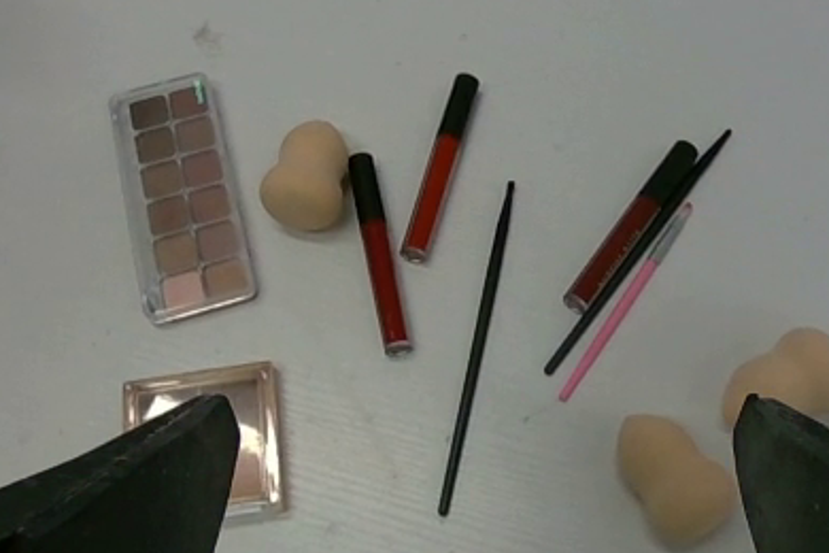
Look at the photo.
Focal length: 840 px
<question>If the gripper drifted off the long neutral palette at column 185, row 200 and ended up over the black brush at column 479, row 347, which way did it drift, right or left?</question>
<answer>Right</answer>
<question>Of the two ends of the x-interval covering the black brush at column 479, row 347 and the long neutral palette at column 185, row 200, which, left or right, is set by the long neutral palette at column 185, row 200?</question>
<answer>Left</answer>
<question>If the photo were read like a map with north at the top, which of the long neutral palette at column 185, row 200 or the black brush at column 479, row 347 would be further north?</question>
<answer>The long neutral palette</answer>
